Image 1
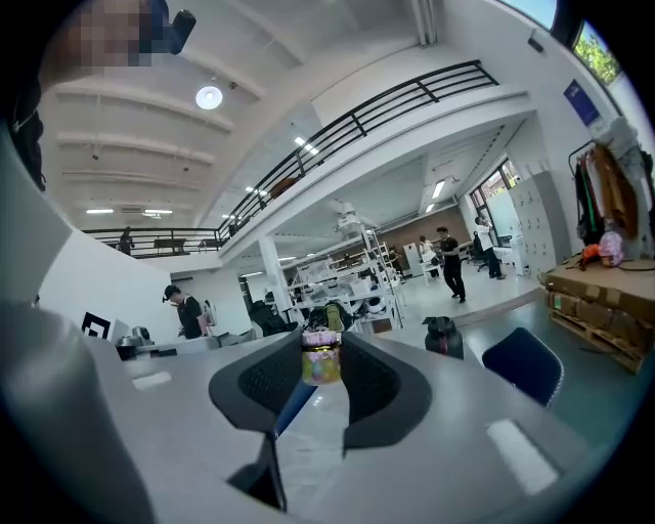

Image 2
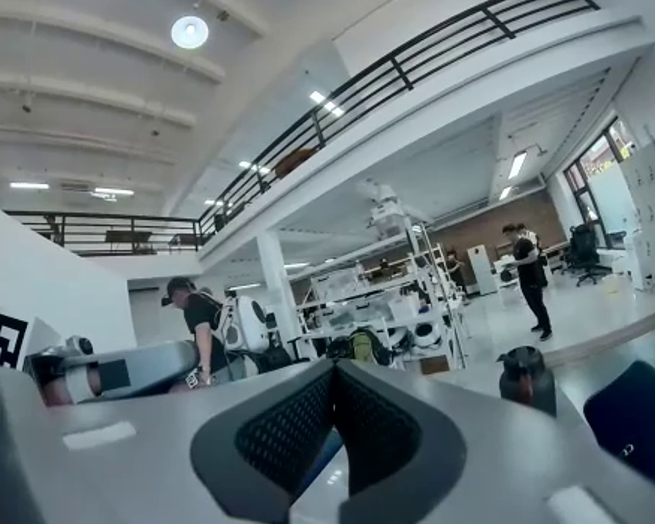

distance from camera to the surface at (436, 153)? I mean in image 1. 2.03 m
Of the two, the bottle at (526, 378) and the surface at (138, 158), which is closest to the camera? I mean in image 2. the bottle at (526, 378)
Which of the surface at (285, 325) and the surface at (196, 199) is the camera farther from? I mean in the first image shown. the surface at (196, 199)
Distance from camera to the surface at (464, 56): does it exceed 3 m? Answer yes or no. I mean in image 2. no
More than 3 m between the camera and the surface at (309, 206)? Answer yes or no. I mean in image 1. no
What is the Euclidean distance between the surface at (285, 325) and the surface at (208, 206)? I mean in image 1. 5.40 m
